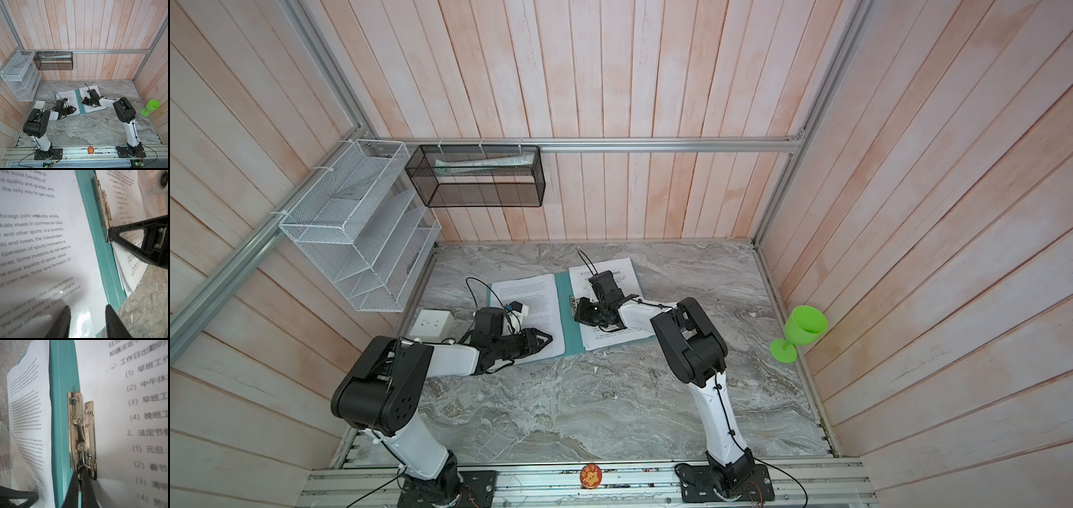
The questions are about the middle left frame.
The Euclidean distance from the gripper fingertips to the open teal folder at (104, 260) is three inches.
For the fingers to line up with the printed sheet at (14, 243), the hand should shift two inches to the left.
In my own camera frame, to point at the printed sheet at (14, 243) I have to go up.
